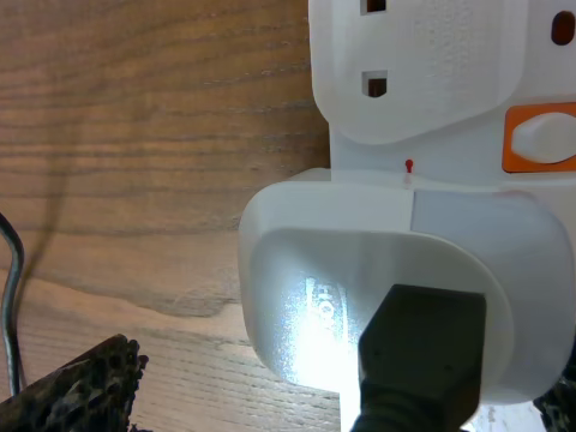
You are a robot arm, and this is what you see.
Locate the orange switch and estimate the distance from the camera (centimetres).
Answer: [550, 135], 8 centimetres
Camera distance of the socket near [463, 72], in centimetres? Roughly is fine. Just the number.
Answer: 8
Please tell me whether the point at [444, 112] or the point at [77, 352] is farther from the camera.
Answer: point at [77, 352]
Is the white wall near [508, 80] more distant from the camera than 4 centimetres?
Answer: Can't see any white wall.
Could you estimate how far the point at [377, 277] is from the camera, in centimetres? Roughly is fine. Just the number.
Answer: 7
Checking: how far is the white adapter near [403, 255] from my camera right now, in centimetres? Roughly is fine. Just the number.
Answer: 7
